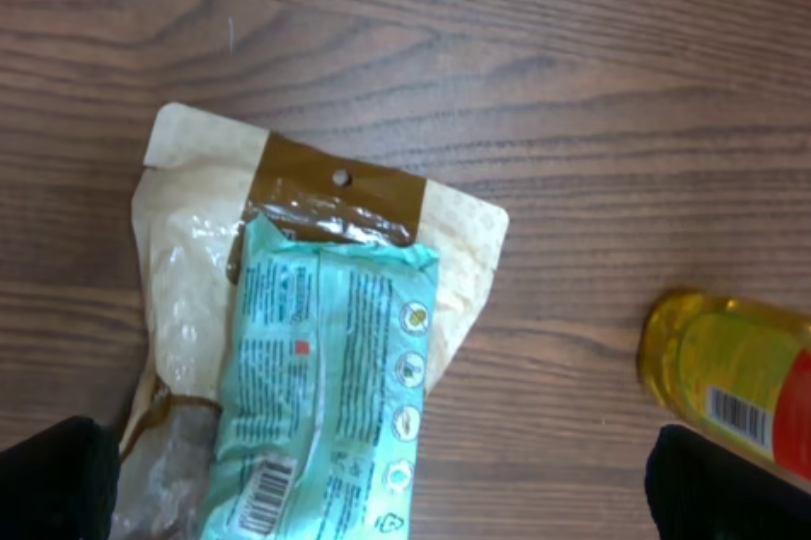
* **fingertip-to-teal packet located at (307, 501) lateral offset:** 2.3 cm left
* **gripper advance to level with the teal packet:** 6.7 cm
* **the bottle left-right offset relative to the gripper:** 15.7 cm right
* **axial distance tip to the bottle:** 9.8 cm
